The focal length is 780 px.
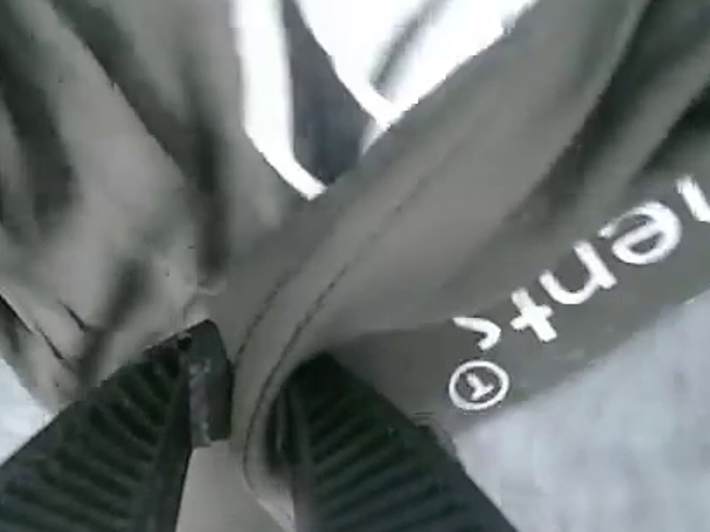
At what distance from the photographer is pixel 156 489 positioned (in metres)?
0.094

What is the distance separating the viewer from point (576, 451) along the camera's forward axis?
19.6 cm

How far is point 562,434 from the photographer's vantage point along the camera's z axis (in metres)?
0.194

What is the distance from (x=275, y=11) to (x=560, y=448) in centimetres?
12.4

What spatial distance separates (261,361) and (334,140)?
50 millimetres

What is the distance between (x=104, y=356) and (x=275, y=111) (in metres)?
0.059

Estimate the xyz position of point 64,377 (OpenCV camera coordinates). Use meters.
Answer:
(-0.059, 0.023, 0.155)

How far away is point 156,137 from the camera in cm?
14.4

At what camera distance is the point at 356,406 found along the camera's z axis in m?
0.113

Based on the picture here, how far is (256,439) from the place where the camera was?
12.5 cm

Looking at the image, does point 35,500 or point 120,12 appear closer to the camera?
point 35,500

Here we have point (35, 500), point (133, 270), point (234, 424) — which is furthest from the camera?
point (133, 270)

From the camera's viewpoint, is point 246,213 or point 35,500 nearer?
point 35,500

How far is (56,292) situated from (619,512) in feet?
0.486

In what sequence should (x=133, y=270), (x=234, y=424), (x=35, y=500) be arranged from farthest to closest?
1. (x=133, y=270)
2. (x=234, y=424)
3. (x=35, y=500)

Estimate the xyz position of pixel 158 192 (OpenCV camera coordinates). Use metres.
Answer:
(-0.037, -0.014, 0.142)

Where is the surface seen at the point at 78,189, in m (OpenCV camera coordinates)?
(-0.051, -0.014, 0.140)

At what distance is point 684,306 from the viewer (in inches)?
7.01

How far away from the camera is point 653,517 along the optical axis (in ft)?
0.682

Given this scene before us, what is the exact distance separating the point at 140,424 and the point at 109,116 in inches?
2.42

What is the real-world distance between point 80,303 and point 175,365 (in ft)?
0.135

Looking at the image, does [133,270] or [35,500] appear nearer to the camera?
[35,500]

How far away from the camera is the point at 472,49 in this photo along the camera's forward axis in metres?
0.142
